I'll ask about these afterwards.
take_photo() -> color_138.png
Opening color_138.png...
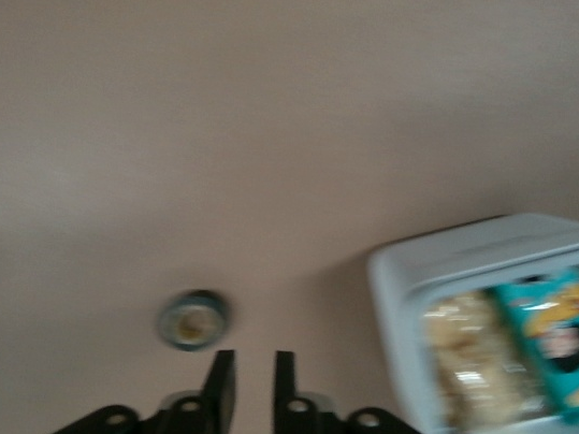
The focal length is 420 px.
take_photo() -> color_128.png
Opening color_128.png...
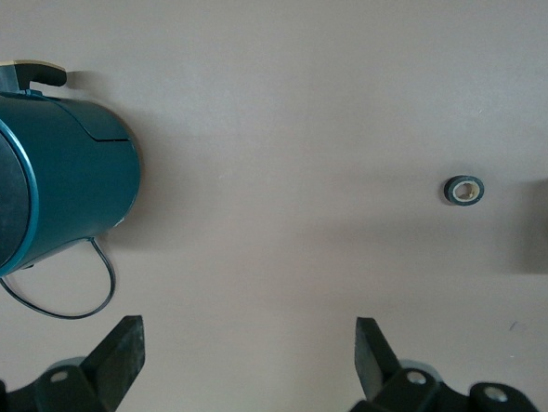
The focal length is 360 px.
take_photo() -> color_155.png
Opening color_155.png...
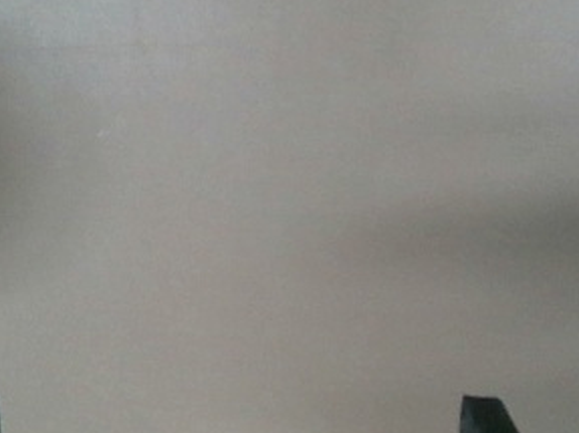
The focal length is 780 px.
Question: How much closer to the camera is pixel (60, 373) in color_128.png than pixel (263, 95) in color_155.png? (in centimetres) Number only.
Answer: 49.5

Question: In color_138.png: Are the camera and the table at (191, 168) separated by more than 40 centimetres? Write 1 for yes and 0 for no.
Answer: 0

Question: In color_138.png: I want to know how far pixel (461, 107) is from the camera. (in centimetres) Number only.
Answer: 32.8

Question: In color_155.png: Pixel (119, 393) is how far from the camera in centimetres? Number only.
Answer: 65.2

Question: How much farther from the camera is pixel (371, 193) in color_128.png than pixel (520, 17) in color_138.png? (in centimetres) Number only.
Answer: 28.0

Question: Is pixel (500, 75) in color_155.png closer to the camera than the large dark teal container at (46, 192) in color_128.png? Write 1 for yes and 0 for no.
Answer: 0

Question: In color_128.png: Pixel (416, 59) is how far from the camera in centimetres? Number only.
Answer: 55.9

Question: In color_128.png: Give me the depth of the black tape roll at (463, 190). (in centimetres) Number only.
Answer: 58.7

